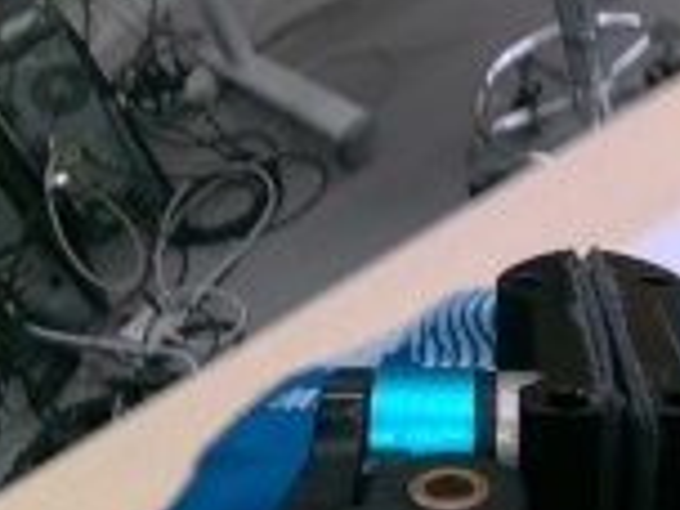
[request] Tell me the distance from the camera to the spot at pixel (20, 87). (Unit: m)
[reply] 1.47m or so.
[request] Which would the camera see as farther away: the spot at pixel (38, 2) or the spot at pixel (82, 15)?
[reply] The spot at pixel (82, 15), it's more distant.
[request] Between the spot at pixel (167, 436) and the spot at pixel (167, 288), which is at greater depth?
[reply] Looks like the spot at pixel (167, 288).
